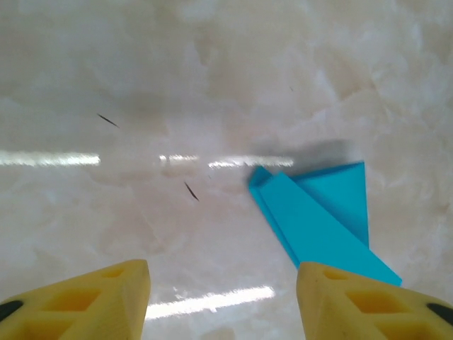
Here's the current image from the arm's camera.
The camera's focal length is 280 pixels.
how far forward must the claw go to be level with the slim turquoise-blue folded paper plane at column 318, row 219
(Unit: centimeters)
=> Roughly 6.7 centimeters.
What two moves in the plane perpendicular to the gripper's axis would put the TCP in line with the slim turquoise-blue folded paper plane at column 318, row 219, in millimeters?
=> Move 56 millimeters right and 26 millimeters down.
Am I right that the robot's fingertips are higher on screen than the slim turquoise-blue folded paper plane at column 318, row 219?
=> No.
